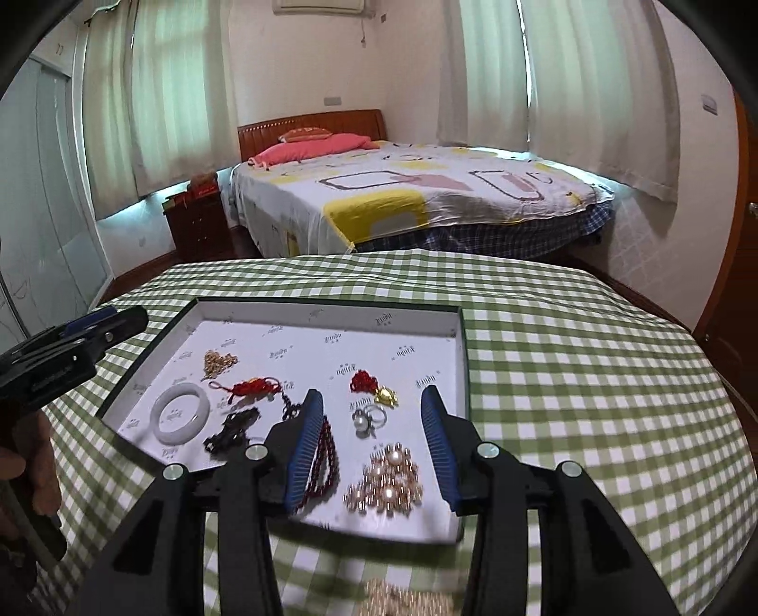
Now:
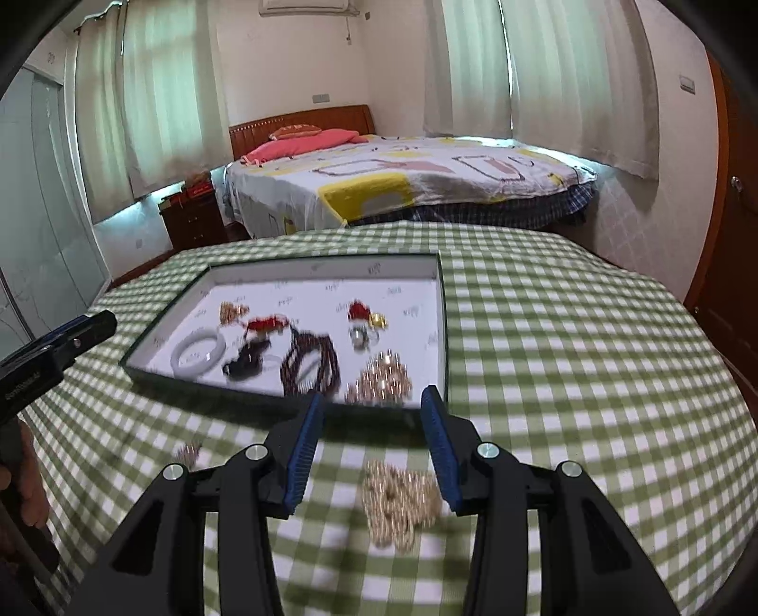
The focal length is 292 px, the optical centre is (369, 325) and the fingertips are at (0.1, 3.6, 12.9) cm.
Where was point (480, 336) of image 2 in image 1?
[500, 393]
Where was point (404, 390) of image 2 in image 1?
[413, 498]
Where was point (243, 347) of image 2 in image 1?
[228, 416]
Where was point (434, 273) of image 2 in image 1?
[453, 329]
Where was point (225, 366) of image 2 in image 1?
[207, 442]
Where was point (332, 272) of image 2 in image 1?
[334, 320]
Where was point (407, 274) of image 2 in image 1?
[422, 330]
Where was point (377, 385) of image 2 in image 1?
[382, 491]
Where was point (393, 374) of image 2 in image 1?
[401, 477]
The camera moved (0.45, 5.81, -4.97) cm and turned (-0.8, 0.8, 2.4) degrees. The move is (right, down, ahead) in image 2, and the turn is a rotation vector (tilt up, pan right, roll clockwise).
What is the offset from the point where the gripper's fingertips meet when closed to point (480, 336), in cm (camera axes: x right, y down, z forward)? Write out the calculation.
In image 1: (500, 393)
Lens distortion: too large to triangulate
Estimated depth ≈ 25.9 cm
Right of the camera ≈ 10.3 cm
Down from the camera ≈ 1.0 cm
Offset = (right, down, depth) − fingertips = (10.3, 1.0, 25.9) − (0.1, 3.6, 12.9) = (10.2, -2.6, 13.0) cm
Would the fingertips close on that exact spot? no
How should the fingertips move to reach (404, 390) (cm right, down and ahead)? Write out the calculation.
In image 1: (413, 498)
Lens distortion: too large to triangulate
Estimated depth ≈ 21.1 cm
Right of the camera = (x − centre x) × depth ÷ focal length = (404 − 369) × 21.1 ÷ 292 = 2.5 cm
Down from the camera = (y − centre y) × depth ÷ focal length = (390 − 325) × 21.1 ÷ 292 = 4.7 cm
Offset = (right, down, depth) − fingertips = (2.5, 4.7, 21.1) − (0.1, 3.6, 12.9) = (2.4, 1.1, 8.2) cm
Would the fingertips close on that exact spot? no
